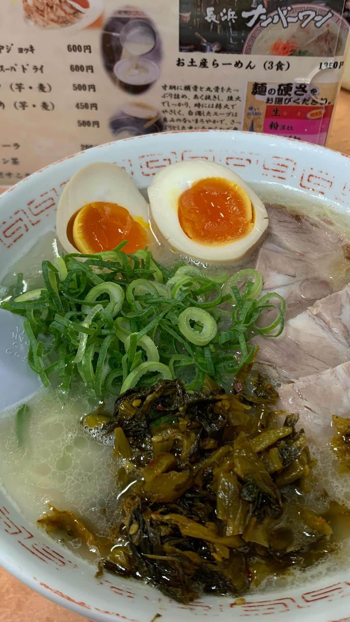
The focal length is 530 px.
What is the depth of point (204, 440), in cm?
16.1
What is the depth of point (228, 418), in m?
0.164
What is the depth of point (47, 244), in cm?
23.9
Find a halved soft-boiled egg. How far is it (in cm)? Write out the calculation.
Pixel: (206, 210)
Edges: (152, 183), (260, 237)
Span in the image = √((260 - 152)² + (237 - 183)²) = 121 px
Physical span ≈ 5.3 cm
Depth = focal length · physical span / span in the image = 530 · 5.3 / 121 = 23.2 cm
